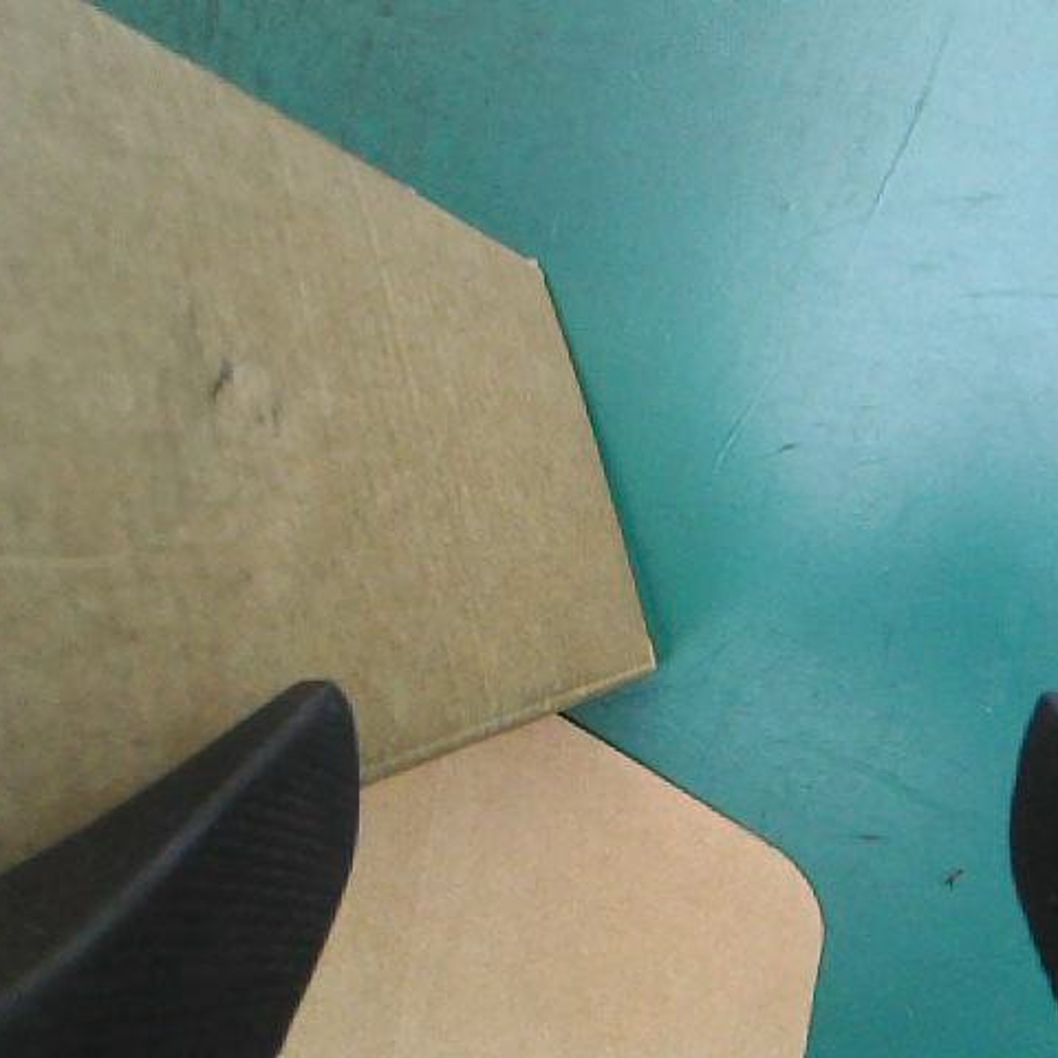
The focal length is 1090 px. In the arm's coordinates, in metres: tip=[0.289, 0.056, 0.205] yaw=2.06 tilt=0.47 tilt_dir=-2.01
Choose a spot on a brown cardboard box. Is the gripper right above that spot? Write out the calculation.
Brown cardboard box: at (283, 441)
Spot straight below the gripper: (842, 629)
Gap right in the image: about -0.059 m
Gap up in the image: about 0.036 m
Image right, in the arm's axes = (cos(yaw), sin(yaw)) = (cos(2.06), sin(2.06)) = (-0.470, 0.883)
Image up, in the arm's axes = (-sin(yaw), cos(yaw)) = (-0.883, -0.470)
Move = gap right * image right + gap up * image up = -0.059 * (-0.470, 0.883) + 0.036 * (-0.883, -0.470) = (-0.004, -0.069) m
Target = tip + move = (0.289, 0.056) + (-0.004, -0.069) = (0.285, -0.013) m
Distance to move = sqrt((-0.004)^2 + (-0.069)^2) = 0.069 m
Lined up (within 0.02 m)? 0.069 >= 0.02, so no
